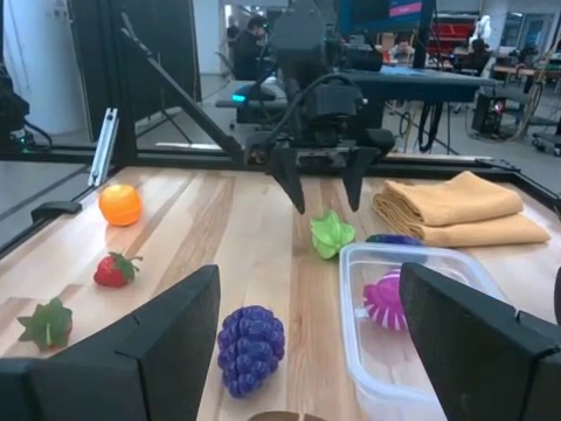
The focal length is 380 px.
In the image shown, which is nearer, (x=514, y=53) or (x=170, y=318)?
(x=170, y=318)

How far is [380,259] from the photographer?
0.362 meters

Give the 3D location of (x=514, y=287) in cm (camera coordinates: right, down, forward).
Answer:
(24.8, 8.1, 40.2)

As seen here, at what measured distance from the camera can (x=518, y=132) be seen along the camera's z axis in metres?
4.268

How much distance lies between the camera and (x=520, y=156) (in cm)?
384.9

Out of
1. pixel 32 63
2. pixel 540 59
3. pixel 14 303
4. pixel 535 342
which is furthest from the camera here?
pixel 540 59

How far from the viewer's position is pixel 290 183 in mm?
448

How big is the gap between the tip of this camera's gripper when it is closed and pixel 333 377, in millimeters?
207

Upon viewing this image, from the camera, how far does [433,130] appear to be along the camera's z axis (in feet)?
4.852

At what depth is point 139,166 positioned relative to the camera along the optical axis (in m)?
0.723

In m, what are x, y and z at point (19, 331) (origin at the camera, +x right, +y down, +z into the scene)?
(-0.220, 0.102, 0.314)

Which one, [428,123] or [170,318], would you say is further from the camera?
[428,123]

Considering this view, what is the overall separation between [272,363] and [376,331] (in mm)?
113

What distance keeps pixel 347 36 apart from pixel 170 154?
65.3 centimetres

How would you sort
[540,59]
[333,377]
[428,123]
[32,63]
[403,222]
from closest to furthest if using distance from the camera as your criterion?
[333,377] → [403,222] → [428,123] → [32,63] → [540,59]

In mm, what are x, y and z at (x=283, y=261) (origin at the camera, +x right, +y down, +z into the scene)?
(3, 58, 431)

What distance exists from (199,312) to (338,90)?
37.4 cm

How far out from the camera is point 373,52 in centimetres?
109.8

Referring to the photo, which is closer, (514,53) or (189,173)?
(189,173)

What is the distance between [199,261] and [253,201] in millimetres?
182

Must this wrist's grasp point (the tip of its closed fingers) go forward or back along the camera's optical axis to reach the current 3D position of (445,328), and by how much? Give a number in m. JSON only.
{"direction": "back", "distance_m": 0.026}

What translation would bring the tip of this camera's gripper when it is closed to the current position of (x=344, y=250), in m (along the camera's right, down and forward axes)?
(0.050, 0.018, 0.243)

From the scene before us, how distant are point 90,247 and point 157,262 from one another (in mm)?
91

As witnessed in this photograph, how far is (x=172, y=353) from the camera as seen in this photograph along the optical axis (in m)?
0.070

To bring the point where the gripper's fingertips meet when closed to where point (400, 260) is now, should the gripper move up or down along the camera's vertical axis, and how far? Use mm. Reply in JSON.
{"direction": "down", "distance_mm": 28}

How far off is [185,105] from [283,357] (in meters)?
0.515

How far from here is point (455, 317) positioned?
79 millimetres
